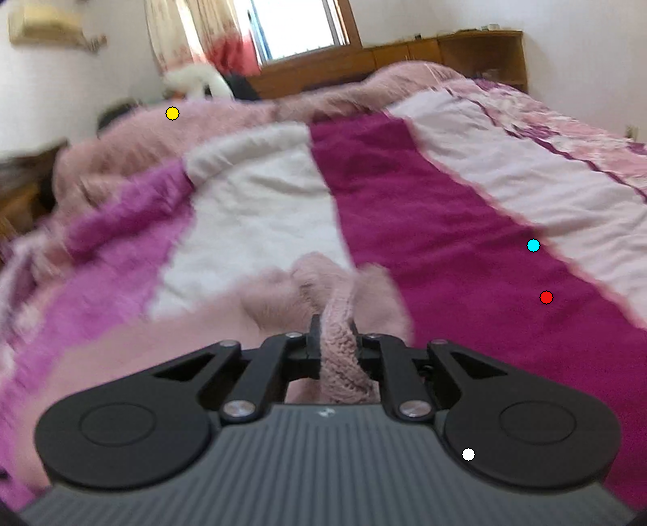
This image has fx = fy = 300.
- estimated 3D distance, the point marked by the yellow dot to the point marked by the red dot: 124 cm
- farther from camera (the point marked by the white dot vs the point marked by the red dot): the point marked by the red dot
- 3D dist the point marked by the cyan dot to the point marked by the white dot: 27 cm
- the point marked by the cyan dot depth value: 25 cm
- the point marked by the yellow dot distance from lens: 97 cm
